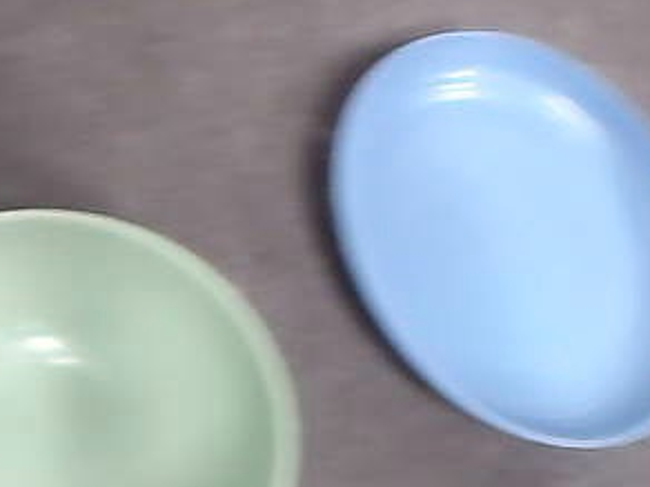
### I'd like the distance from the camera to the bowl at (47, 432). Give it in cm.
About 35.3 cm

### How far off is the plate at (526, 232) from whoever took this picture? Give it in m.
About 0.462 m

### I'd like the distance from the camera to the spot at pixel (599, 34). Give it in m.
About 0.555 m

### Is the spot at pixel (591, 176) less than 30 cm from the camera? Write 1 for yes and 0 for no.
0

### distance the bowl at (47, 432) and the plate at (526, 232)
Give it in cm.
About 22.8 cm

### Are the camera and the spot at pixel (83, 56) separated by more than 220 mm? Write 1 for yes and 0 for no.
1

